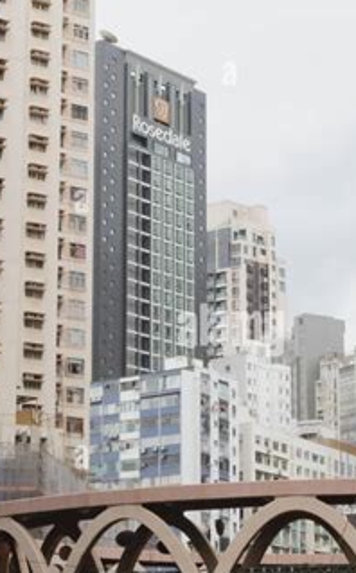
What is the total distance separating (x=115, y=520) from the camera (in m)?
55.4

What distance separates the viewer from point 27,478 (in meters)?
73.3

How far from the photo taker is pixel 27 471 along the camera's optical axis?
73.4m

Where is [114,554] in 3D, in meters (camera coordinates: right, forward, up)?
(-3.13, 70.04, -13.10)

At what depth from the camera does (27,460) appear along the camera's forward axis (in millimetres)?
74037

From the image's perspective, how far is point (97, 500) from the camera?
5543 cm

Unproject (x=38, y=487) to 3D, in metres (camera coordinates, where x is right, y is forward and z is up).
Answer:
(-7.11, 73.31, -10.27)

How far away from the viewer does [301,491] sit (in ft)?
177

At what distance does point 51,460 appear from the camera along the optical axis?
7661 cm

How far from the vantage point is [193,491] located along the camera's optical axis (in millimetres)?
55162

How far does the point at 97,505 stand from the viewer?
55.7 metres
